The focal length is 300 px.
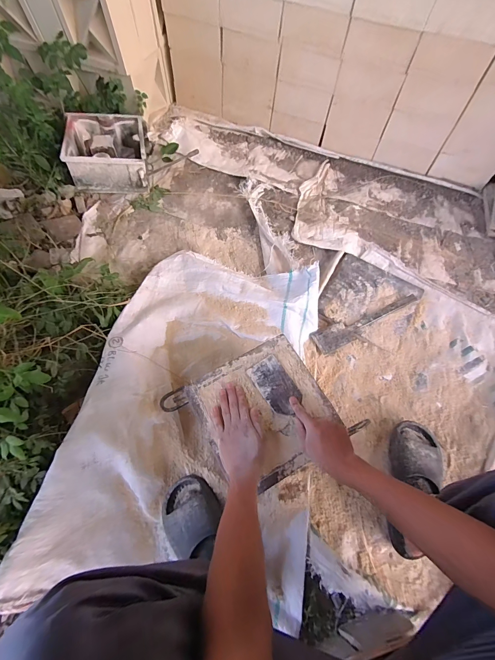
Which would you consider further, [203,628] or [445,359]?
[445,359]

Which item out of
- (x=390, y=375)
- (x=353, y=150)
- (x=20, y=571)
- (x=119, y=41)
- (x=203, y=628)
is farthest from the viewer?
(x=353, y=150)

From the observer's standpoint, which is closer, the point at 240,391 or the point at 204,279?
the point at 240,391

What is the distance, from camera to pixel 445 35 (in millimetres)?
765

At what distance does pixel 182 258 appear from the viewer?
868mm

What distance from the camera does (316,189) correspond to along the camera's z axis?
1070mm

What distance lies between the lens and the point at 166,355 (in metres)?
0.755

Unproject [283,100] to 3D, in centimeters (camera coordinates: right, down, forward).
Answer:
(12.5, -79.7, 105.1)

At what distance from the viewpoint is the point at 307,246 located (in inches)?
37.44

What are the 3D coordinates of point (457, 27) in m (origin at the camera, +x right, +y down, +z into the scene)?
(0.523, -0.755, 0.755)

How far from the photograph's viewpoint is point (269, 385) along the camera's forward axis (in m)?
0.620

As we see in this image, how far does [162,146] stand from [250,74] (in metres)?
0.381

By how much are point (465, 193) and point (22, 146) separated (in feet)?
4.772

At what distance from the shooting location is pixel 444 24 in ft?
2.487

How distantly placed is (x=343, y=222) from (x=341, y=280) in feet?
0.741

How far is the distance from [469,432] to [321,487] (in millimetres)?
375

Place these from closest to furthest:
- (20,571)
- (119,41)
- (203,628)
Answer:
1. (203,628)
2. (20,571)
3. (119,41)

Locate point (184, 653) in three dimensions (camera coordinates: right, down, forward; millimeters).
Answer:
(-52, 268, 251)

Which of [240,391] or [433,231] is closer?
[240,391]

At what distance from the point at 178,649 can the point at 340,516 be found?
471 millimetres

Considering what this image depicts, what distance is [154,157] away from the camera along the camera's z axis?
3.501 ft

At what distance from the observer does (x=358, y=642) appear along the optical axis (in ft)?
1.639

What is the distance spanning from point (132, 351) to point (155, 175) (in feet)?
2.238
